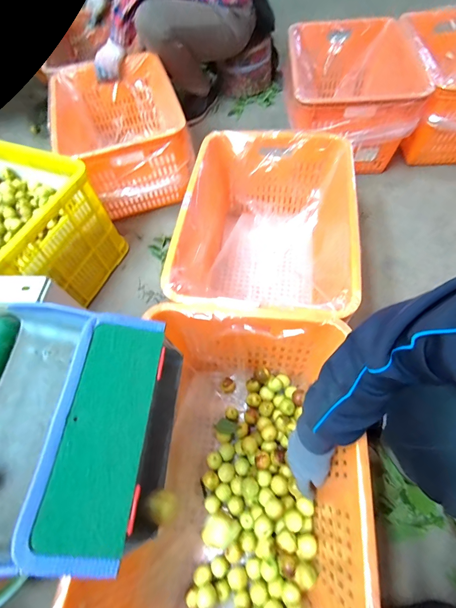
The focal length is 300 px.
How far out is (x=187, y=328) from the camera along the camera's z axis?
0.598m

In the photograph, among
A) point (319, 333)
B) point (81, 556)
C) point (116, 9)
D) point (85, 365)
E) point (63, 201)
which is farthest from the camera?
point (116, 9)

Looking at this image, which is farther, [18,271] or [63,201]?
[63,201]

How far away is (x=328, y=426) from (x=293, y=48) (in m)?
1.201

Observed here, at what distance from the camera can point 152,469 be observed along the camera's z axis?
1.213 feet

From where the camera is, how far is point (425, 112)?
0.916 m

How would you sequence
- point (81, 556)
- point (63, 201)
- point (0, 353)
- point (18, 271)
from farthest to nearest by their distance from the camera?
point (63, 201)
point (18, 271)
point (0, 353)
point (81, 556)

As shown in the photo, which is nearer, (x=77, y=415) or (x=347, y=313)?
(x=77, y=415)

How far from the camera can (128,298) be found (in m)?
0.886

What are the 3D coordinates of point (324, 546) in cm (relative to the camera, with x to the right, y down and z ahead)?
(15.5, 39.0, 48.0)

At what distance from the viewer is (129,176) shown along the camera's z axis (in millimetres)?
911

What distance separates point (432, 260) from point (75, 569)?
40.65 inches

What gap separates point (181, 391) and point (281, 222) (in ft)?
1.988

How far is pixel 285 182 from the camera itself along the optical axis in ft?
2.901

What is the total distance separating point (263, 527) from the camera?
0.530 metres

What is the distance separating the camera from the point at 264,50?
48.15 inches

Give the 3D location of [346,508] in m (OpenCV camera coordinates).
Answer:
(0.168, 0.291, 0.426)

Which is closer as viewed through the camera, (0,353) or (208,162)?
(0,353)

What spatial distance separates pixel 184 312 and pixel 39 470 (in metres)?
0.313

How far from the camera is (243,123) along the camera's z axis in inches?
53.21

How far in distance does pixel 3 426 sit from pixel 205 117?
138.1 centimetres

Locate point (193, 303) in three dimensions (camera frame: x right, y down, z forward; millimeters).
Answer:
(-62, 0, 545)

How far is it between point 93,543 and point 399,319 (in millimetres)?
352
